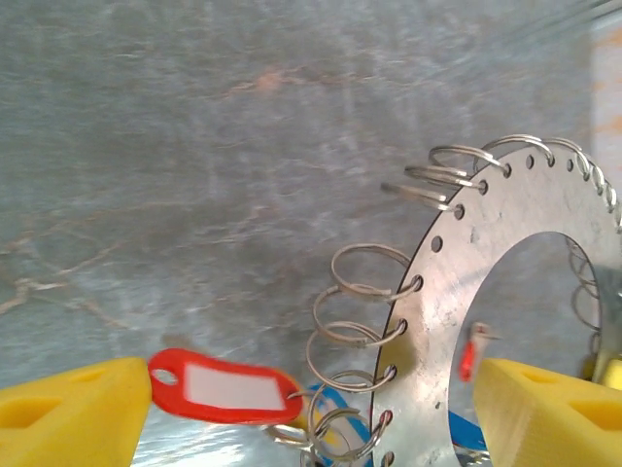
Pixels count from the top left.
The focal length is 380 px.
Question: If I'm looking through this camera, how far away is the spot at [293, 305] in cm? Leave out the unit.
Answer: 21.9

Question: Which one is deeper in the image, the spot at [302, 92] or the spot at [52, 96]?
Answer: spot at [302, 92]

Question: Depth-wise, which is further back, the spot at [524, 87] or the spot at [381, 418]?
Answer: spot at [524, 87]

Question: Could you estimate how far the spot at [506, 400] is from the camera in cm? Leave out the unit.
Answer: 8.0

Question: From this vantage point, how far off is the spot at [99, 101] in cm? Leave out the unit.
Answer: 16.1

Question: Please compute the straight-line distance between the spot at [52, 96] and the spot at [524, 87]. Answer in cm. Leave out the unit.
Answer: 45.0

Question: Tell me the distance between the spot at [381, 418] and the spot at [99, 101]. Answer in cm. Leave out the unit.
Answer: 16.2

